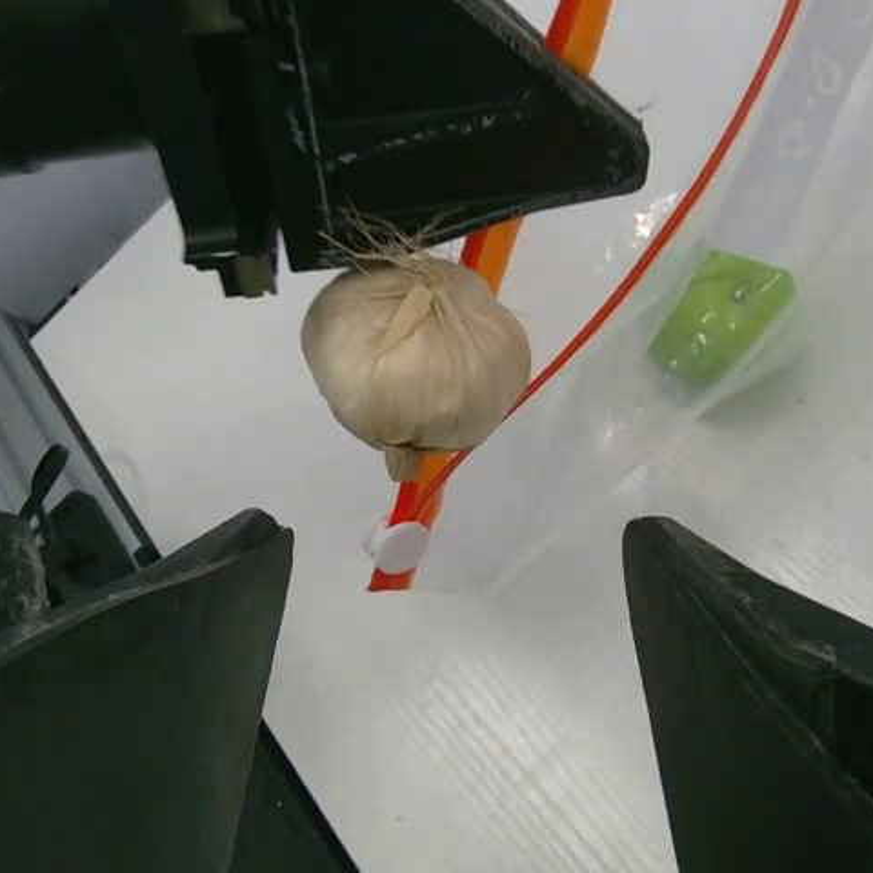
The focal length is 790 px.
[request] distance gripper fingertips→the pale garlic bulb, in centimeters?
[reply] around 4.6 centimeters
